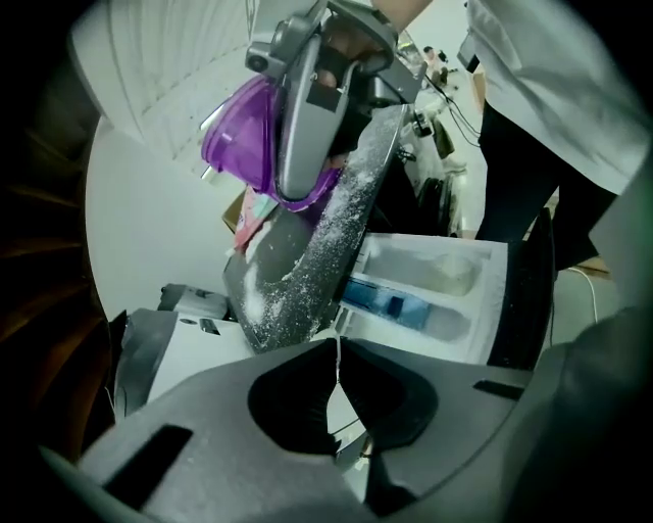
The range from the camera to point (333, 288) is 13 cm.
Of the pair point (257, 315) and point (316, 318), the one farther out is point (257, 315).
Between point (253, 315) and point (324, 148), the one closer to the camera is point (324, 148).
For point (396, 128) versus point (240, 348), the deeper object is point (240, 348).
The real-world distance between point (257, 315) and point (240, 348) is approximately 23 cm.
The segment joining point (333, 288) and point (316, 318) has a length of 3 cm.
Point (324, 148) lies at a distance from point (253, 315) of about 22 cm.
